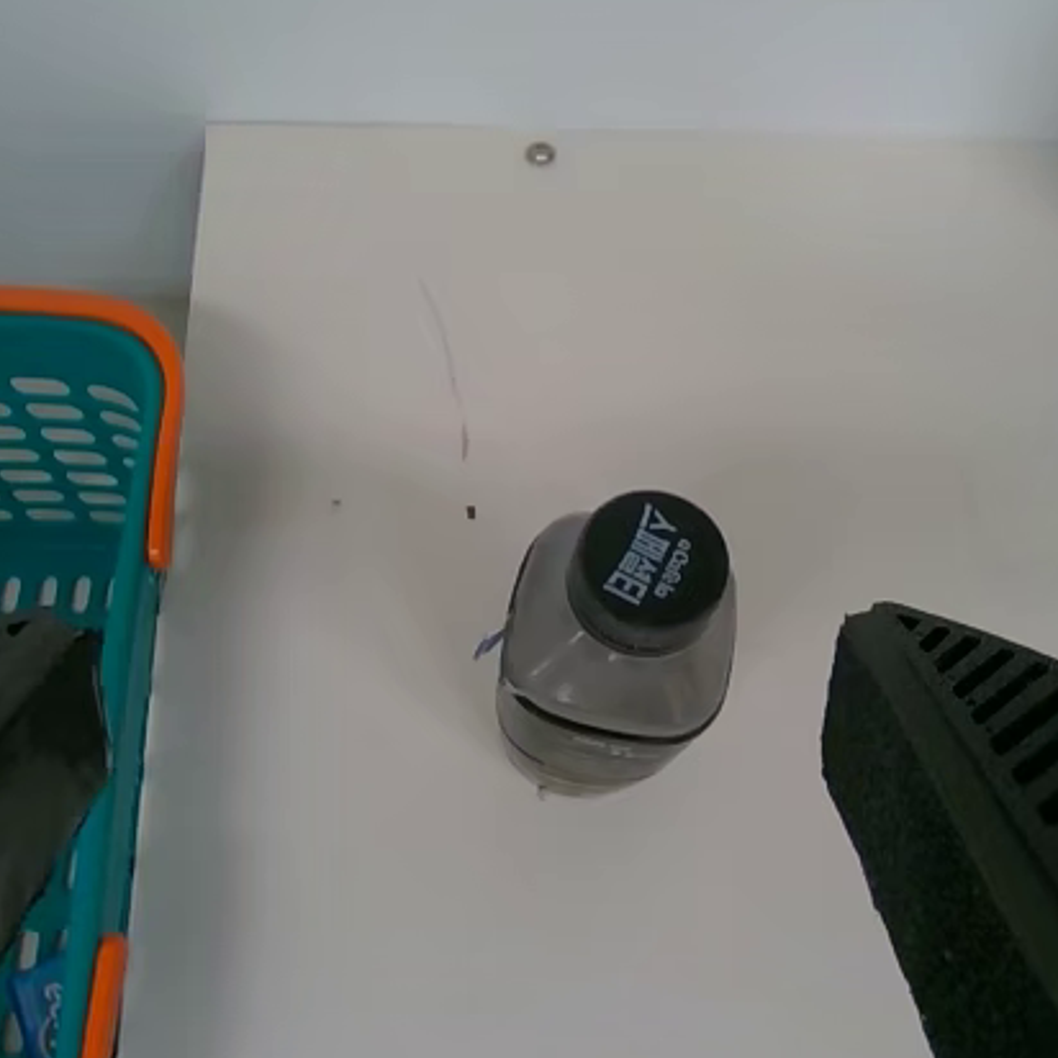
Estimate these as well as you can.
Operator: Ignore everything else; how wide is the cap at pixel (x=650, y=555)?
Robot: Approximately 3.7 centimeters
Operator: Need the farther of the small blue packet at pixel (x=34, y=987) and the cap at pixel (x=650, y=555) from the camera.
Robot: The small blue packet
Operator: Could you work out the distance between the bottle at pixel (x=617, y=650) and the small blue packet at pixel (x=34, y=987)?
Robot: Approximately 36.2 centimeters
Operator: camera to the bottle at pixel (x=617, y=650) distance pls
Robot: Approximately 25.9 centimeters
